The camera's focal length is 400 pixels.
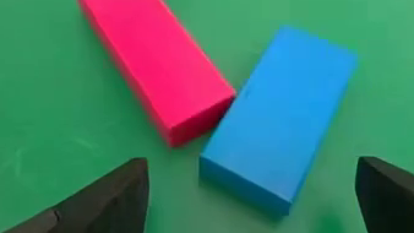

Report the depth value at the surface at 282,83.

5.0 in

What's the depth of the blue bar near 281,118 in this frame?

4.8 in

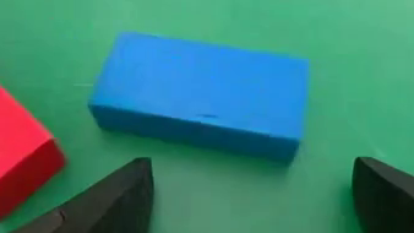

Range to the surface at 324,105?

5.1 in

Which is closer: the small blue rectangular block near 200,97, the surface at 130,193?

The surface at 130,193

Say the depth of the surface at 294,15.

6.0 in

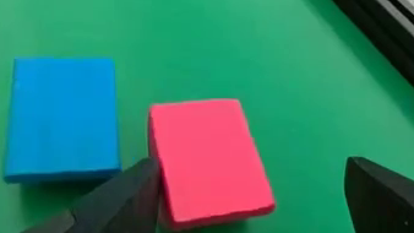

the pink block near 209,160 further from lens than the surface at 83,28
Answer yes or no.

No

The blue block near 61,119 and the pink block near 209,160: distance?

1.7 in

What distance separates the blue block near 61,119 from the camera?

4.4 in

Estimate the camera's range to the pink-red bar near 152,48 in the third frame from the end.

5.3 in

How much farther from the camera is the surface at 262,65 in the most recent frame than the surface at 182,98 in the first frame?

1.9 in

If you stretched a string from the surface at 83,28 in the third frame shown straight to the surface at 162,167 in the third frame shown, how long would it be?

3.5 in

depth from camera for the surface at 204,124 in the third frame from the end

5.1 in

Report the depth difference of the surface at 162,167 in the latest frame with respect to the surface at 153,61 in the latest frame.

-2.2 in

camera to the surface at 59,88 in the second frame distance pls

5.3 in

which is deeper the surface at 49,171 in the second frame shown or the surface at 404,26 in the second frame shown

The surface at 404,26 in the second frame shown

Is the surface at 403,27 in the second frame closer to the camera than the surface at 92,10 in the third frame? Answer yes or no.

Yes

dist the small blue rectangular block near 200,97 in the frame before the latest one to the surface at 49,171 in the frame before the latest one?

1.9 in

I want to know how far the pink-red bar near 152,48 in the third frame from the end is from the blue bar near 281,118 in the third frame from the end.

1.9 in

